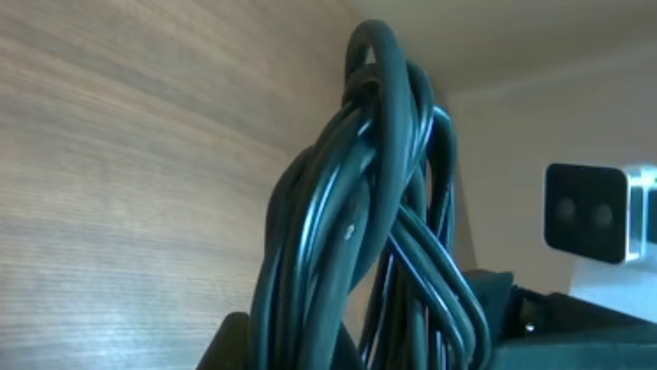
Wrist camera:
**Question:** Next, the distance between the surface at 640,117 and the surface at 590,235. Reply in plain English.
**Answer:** Between the surface at 640,117 and the surface at 590,235, the distance is 775 millimetres.

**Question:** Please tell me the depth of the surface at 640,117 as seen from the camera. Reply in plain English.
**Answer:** The distance between the lens and the surface at 640,117 is 915 millimetres.

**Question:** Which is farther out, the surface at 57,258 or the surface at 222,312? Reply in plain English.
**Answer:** As for the surface at 57,258 and the surface at 222,312, the farther away is the surface at 222,312.

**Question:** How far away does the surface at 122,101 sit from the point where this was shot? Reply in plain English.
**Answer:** Looking through the camera, the surface at 122,101 is about 343 millimetres away.

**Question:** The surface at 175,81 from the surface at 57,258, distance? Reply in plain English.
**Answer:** The real-world distance between the surface at 175,81 and the surface at 57,258 is approximately 155 millimetres.

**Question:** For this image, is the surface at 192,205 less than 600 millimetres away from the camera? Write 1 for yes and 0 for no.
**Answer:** 1

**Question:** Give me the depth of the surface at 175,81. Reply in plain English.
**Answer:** From the viewpoint of this photo, the surface at 175,81 is 391 millimetres away.

